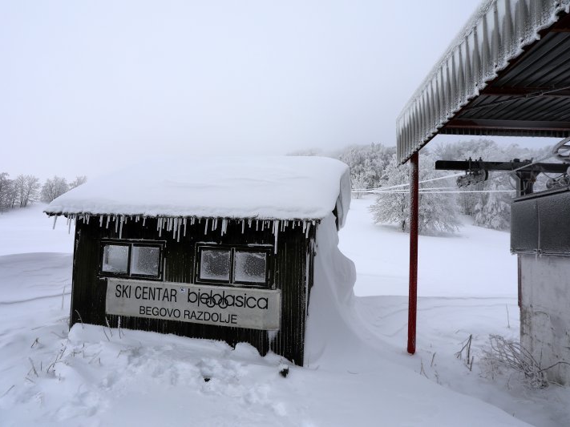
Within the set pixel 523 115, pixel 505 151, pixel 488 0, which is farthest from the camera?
pixel 505 151

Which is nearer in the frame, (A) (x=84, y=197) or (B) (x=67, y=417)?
(B) (x=67, y=417)

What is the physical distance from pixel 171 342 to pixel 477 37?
286 inches

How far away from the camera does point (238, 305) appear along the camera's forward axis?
250 inches

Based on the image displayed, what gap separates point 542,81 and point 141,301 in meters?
8.54

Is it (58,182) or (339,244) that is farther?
(58,182)

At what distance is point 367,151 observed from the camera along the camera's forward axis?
2890 inches

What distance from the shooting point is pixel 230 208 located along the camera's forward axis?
19.5 feet

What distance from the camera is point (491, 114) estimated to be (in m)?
6.78

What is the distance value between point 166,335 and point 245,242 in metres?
2.60

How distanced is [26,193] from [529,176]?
6802cm

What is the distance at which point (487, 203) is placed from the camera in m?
40.5

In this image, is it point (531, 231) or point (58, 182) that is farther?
point (58, 182)

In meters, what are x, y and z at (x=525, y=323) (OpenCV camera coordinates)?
(5.34, 2.44, 6.87)

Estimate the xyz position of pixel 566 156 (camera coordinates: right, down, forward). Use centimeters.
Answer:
(504, -102, 553)

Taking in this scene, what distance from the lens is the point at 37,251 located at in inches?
703

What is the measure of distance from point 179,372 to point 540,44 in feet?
23.2

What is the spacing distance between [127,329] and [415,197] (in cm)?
706

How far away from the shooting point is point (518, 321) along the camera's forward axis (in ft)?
31.8

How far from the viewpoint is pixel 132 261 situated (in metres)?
7.00

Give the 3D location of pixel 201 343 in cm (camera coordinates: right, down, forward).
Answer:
(-166, 260, 636)

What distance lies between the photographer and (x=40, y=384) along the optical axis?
480cm

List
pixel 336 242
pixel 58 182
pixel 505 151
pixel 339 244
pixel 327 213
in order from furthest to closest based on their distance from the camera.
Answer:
pixel 58 182, pixel 505 151, pixel 339 244, pixel 336 242, pixel 327 213
